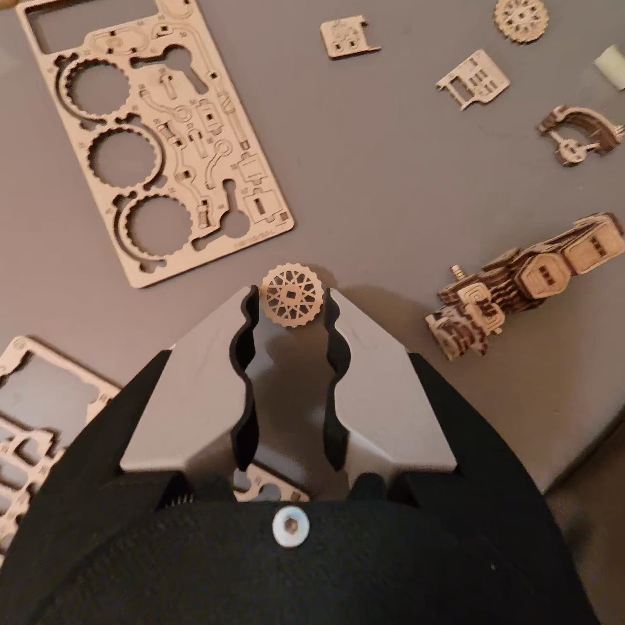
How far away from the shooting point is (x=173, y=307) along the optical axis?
0.508ft

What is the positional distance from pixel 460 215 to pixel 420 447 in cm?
15.8

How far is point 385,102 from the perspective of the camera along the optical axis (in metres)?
0.186

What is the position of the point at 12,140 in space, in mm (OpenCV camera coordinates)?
(-157, -90, 152)

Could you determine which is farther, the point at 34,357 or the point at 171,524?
the point at 34,357

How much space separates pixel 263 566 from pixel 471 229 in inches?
7.55

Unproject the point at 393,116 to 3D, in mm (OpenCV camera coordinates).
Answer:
(47, -115, 186)

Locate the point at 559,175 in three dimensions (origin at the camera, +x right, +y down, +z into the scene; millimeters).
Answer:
(149, -83, 196)

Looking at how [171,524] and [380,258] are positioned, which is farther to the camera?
[380,258]

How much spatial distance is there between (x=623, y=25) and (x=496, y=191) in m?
0.149

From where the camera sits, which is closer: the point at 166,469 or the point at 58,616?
the point at 58,616

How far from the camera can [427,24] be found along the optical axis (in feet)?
0.641

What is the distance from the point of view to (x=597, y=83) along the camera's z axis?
0.207 metres

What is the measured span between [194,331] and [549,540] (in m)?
0.098

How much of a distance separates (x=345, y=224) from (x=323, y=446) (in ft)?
0.399

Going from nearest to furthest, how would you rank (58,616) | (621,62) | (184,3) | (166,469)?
(58,616), (166,469), (184,3), (621,62)

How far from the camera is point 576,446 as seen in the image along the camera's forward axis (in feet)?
0.584

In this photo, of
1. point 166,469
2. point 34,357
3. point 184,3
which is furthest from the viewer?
point 184,3

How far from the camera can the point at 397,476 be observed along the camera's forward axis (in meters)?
0.064

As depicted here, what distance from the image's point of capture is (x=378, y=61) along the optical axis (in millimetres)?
188

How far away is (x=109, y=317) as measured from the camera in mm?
149

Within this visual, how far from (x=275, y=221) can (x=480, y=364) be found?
0.138 meters

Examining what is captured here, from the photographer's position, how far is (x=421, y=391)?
0.082 meters
